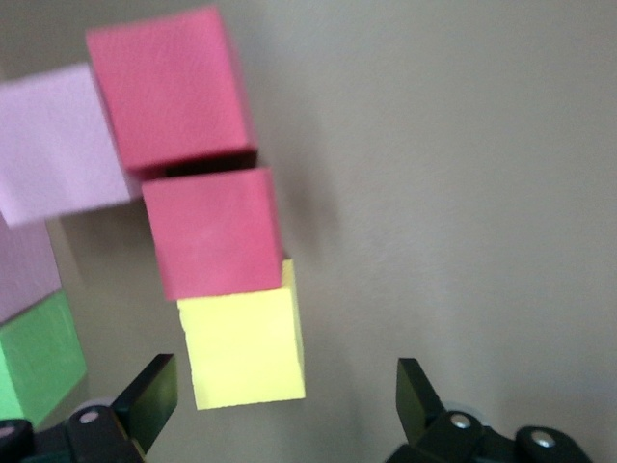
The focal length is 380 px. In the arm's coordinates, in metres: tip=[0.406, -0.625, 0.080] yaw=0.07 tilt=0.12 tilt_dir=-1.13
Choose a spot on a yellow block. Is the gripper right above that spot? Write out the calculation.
Yellow block: at (243, 341)
Going straight down, the gripper lands at: (289, 345)
Offset right in the image: about -0.023 m
Offset up in the image: about 0.004 m
Image right, in the arm's axes = (cos(yaw), sin(yaw)) = (cos(0.07), sin(0.07)) = (0.998, 0.070)
Image up, in the arm's axes = (-sin(yaw), cos(yaw)) = (-0.070, 0.998)
Move = offset right * image right + offset up * image up = -0.023 * (0.998, 0.070) + 0.004 * (-0.070, 0.998) = (-0.023, 0.002) m
Goal = tip + move = (0.406, -0.625) + (-0.023, 0.002) = (0.383, -0.623) m
Distance to move = sqrt((-0.023)^2 + 0.002^2) = 0.023 m
Lined up (within 0.02 m)? 0.023 >= 0.02, so no
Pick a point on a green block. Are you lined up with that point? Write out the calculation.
Green block: at (39, 352)
Going straight down, the gripper lands at: (289, 345)
Offset right in the image: about -0.145 m
Offset up in the image: about -0.012 m
Image right, in the arm's axes = (cos(yaw), sin(yaw)) = (cos(0.07), sin(0.07)) = (0.998, 0.070)
Image up, in the arm's axes = (-sin(yaw), cos(yaw)) = (-0.070, 0.998)
Move = offset right * image right + offset up * image up = -0.145 * (0.998, 0.070) + (-0.012) * (-0.070, 0.998) = (-0.144, -0.022) m
Goal = tip + move = (0.406, -0.625) + (-0.144, -0.022) = (0.262, -0.647) m
Distance to move = sqrt((-0.144)^2 + (-0.022)^2) = 0.146 m
Lined up (within 0.02 m)? 0.146 >= 0.02, so no
